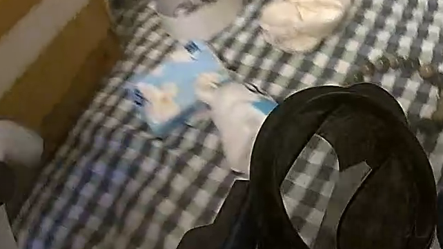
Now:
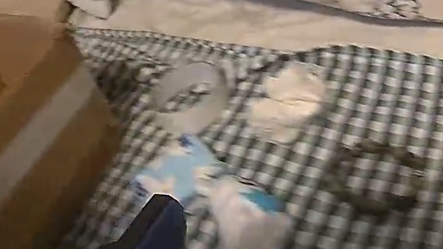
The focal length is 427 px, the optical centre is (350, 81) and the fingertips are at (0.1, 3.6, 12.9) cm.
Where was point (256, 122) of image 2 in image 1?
[271, 27]
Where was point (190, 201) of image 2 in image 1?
[193, 111]
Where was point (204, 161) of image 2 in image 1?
[210, 68]
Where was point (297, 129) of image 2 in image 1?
[315, 37]
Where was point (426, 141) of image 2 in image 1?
out of view
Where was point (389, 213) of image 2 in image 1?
[413, 135]
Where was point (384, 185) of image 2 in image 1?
[409, 105]
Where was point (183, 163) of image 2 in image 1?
[187, 69]
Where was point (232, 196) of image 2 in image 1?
[237, 105]
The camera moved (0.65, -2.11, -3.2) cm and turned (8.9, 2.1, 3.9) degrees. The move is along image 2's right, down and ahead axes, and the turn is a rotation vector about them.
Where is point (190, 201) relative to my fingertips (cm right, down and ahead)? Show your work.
In image 1: (193, 111)
Lens distortion: too large to triangulate
Depth ≈ 32.0 cm
Right of the camera ≈ -13.0 cm
Down from the camera ≈ 9.7 cm
Offset = (right, down, depth) - fingertips = (-13.0, 9.7, 32.0) - (0.1, 3.6, 12.9) = (-13.1, 6.1, 19.1) cm
Between the fingers? no
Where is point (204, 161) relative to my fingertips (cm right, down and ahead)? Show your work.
In image 1: (210, 68)
Lens distortion: too large to triangulate
Depth ≈ 33.3 cm
Right of the camera ≈ -12.0 cm
Down from the camera ≈ 6.6 cm
Offset = (right, down, depth) - fingertips = (-12.0, 6.6, 33.3) - (0.1, 3.6, 12.9) = (-12.1, 3.0, 20.4) cm
Between the fingers? no
